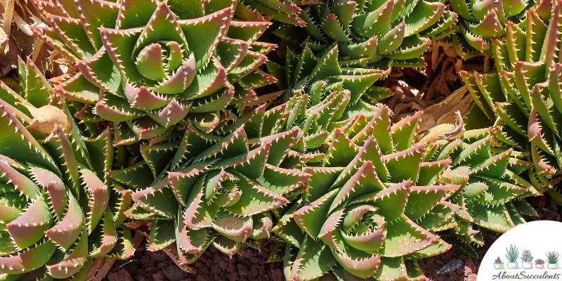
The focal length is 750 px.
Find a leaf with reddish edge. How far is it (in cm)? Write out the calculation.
Location: (254, 198)
Opposite edges: (225, 206), (288, 201)
Size in the image = √((288 - 225)² + (206 - 201)²) = 63 px
Actual size ≈ 6.4 cm
Distance = focal length × actual size / size in the image = 750 × 6.4 / 63 = 76.2 cm
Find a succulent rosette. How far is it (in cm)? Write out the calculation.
Location: (213, 186)
Opposite edges: (129, 217), (291, 157)
Size in the image = √((291 - 129)² + (217 - 157)²) = 173 px
Actual size ≈ 17.5 cm
Distance = focal length × actual size / size in the image = 750 × 17.5 / 173 = 75.9 cm
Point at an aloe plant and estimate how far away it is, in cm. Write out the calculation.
Location: (481, 183)
Opposite edges: (459, 115), (501, 232)
Size in the image = √((501 - 459)² + (232 - 115)²) = 124 px
Actual size ≈ 14.7 cm
Distance = focal length × actual size / size in the image = 750 × 14.7 / 124 = 88.9 cm
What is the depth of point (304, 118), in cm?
84.3
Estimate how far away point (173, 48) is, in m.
0.701
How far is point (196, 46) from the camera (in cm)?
72.4
